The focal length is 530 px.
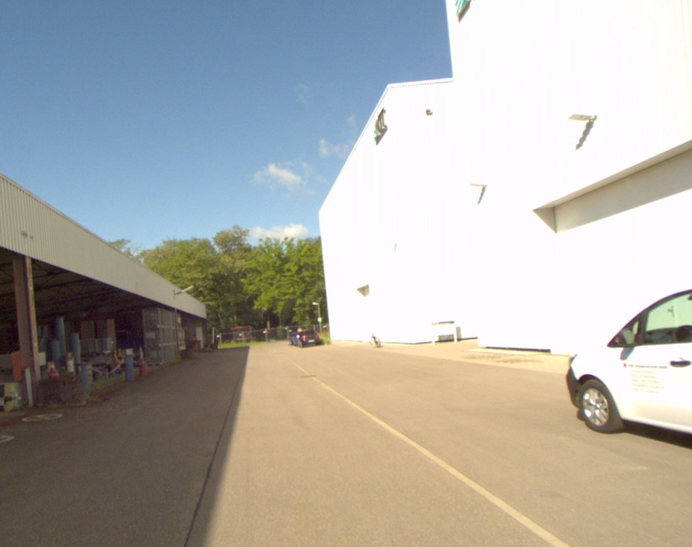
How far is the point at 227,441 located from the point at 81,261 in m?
11.6

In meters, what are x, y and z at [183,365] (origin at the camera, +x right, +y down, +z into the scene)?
(-9.91, 5.44, 29.88)

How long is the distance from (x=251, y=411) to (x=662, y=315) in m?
7.53

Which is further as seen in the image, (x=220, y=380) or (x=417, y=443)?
(x=220, y=380)

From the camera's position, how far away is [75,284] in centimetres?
2635

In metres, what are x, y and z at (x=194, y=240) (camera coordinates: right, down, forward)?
(-21.86, -4.70, 72.62)

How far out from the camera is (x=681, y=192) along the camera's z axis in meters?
13.2

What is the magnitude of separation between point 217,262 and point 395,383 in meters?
66.5

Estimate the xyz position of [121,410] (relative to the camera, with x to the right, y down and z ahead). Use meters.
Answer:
(-5.46, 3.27, 11.67)

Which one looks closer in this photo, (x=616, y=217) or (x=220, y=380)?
(x=616, y=217)

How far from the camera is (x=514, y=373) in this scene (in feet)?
46.1

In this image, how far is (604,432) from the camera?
6.68 m

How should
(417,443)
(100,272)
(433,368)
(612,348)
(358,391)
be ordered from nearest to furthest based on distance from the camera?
1. (612,348)
2. (417,443)
3. (358,391)
4. (433,368)
5. (100,272)

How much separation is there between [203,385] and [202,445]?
31.6 ft

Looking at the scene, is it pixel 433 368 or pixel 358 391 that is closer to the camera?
pixel 358 391

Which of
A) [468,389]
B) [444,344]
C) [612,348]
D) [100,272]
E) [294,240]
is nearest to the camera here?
[612,348]

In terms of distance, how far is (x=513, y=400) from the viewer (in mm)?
10239

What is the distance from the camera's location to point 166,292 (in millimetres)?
33114

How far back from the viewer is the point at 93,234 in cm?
1814

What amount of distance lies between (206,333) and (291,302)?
18097mm

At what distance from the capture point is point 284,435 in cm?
823

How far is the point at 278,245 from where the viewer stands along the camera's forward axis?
77606 mm

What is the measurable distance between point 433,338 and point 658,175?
17549mm
